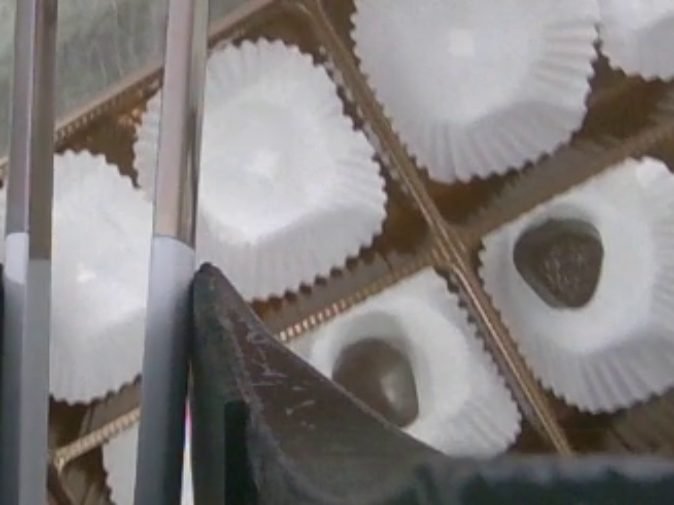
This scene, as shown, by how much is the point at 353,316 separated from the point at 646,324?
0.349 feet

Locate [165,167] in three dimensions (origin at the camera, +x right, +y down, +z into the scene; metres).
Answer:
(-0.025, -0.012, 0.130)

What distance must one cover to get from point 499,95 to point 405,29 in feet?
0.152

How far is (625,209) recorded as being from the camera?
340 millimetres

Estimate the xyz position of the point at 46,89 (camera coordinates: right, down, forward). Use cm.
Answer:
(-4.4, -2.5, 12.9)

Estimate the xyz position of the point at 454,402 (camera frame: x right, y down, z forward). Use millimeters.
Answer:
(41, 55, 352)

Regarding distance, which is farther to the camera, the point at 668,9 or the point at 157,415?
the point at 668,9

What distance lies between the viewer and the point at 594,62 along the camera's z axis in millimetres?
315

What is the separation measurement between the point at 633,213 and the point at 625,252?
16mm

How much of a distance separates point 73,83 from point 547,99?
0.168 metres

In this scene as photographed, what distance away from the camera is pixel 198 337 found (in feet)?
0.385

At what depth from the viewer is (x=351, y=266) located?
1.047 ft

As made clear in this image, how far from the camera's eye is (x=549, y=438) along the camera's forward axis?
326 millimetres

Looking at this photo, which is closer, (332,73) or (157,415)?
(157,415)

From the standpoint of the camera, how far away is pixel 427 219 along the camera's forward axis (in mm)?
300

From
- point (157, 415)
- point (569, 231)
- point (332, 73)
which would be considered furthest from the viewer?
point (569, 231)

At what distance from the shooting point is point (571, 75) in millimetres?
316

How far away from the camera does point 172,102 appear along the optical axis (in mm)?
131

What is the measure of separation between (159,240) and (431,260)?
0.182 metres

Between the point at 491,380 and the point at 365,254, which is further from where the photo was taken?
the point at 491,380

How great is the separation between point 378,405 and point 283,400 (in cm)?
25.1

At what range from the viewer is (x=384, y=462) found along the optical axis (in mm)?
74

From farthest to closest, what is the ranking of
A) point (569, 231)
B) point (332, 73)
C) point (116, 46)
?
point (569, 231)
point (116, 46)
point (332, 73)
